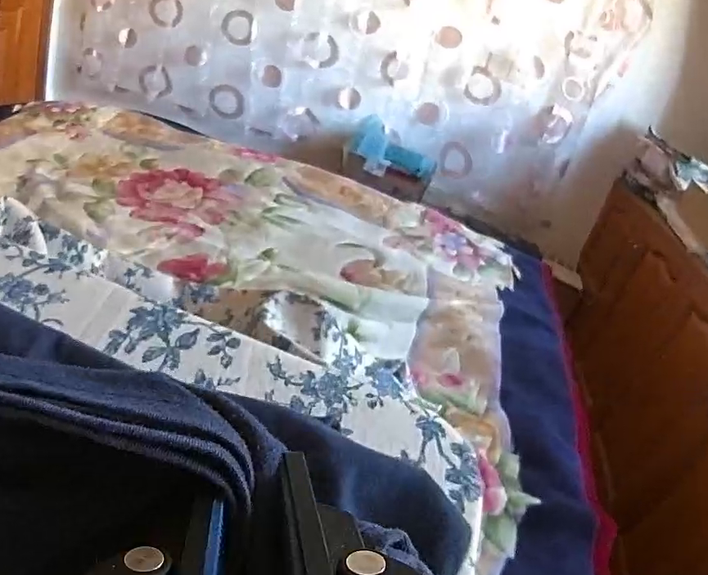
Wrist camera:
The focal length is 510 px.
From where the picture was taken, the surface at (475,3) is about 159cm away.
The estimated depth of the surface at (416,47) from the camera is 172cm.
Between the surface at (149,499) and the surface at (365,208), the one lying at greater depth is the surface at (365,208).
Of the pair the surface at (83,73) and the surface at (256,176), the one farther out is the surface at (83,73).
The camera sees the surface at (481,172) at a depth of 188cm.
